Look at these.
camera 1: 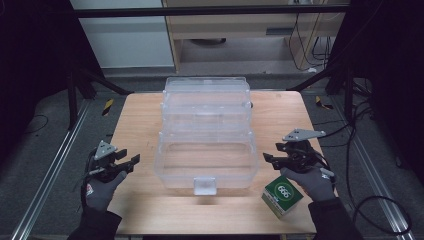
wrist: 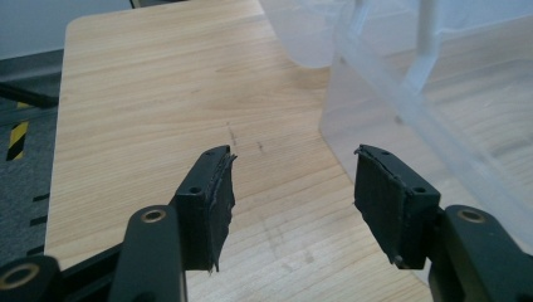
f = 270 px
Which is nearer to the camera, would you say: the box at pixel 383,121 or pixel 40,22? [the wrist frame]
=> the box at pixel 383,121
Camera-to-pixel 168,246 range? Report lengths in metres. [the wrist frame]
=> 0.058 m
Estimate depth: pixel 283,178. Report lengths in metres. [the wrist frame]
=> 0.223 m
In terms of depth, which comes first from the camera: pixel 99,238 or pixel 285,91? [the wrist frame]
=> pixel 99,238
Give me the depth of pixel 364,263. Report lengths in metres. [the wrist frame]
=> 0.183 m
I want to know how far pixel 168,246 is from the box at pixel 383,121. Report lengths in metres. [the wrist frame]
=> 0.152 m
